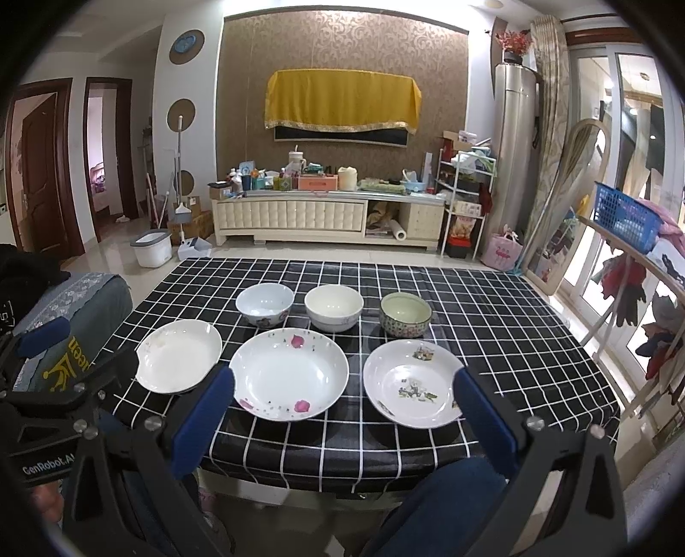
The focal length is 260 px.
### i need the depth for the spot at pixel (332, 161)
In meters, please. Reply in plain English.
The spot at pixel (332, 161) sits 1.884 m from the camera.

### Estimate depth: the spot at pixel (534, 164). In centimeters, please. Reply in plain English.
From where the picture was taken, the spot at pixel (534, 164) is about 151.7 cm away.

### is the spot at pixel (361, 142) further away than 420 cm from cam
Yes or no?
No.

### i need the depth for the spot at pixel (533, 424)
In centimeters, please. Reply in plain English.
The camera sees the spot at pixel (533, 424) at a depth of 6.3 cm.

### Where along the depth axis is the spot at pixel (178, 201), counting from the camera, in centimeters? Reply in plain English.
The camera is separated from the spot at pixel (178, 201) by 150.9 cm.

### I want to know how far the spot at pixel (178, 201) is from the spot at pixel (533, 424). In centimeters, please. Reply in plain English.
A straight line from the spot at pixel (178, 201) to the spot at pixel (533, 424) would be 201.8 cm long.

